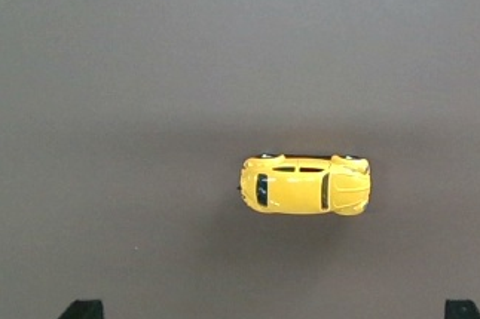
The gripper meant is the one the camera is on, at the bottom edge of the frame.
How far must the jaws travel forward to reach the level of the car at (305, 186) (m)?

The approach-axis offset between the TCP and the car at (305, 186) is 0.28 m.

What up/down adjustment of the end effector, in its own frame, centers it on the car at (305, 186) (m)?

The up/down move of the end effector in its own frame that lines it up with the car at (305, 186) is 0.03 m down.

